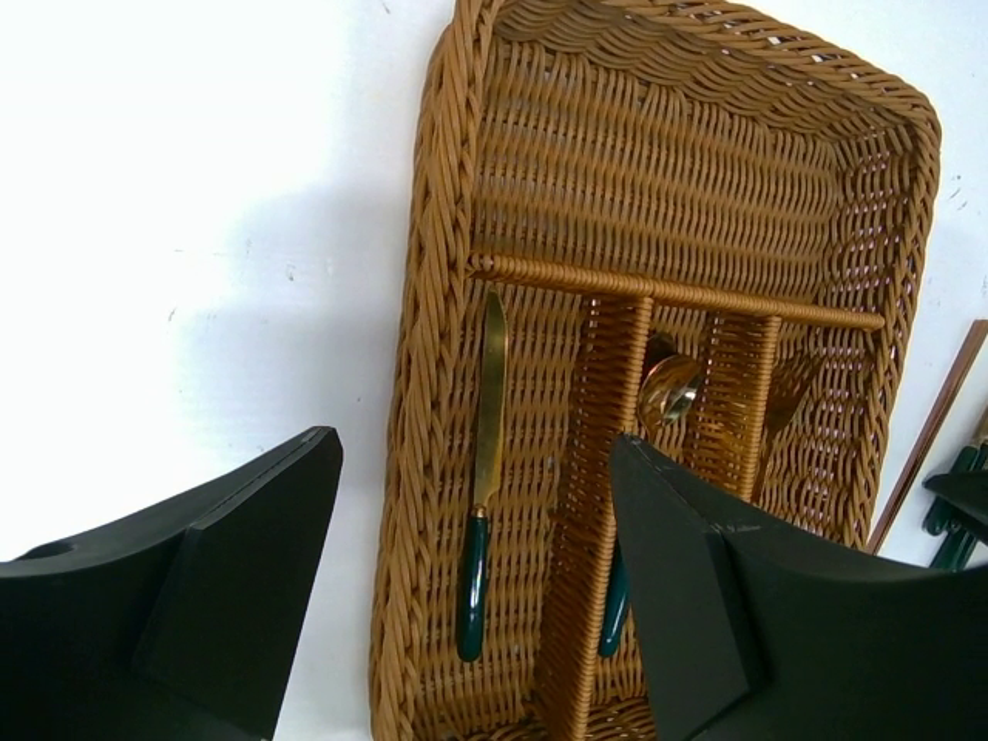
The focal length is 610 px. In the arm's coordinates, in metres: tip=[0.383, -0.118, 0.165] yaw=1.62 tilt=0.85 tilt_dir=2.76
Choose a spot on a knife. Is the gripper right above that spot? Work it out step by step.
Knife: pixel (496, 328)
Spot straight below the gripper: (347, 373)
Error right in the image ≈ 0.072 m
Error up in the image ≈ 0.020 m
Image right, in the arm's axes = (cos(yaw), sin(yaw)) = (cos(1.62), sin(1.62)) = (-0.049, 0.999)
Image up, in the arm's axes = (-sin(yaw), cos(yaw)) = (-0.999, -0.049)
Move = error right × image right + error up × image up = 0.072 × (-0.049, 0.999) + 0.020 × (-0.999, -0.049) = (-0.024, 0.071) m
Target = tip + move = (0.383, -0.118) + (-0.024, 0.071) = (0.359, -0.047) m
Length of the move = √((-0.024)² + 0.071²) = 0.075 m
Lined up (within 0.02 m)? 0.075 ≥ 0.02, so no
